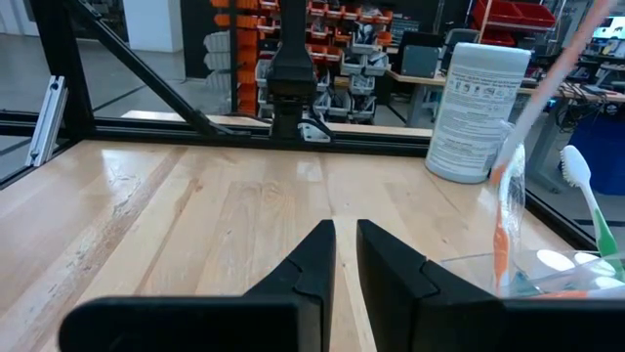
Query: So how far away from us is the point at (143,25) in this picture?
Result: approximately 4498 mm
Query: Let me know the depth of the point at (601,63).
Result: approximately 3511 mm
Query: Straight-line distance, the point at (97,151) to the point at (50,228)?
Result: approximately 219 mm
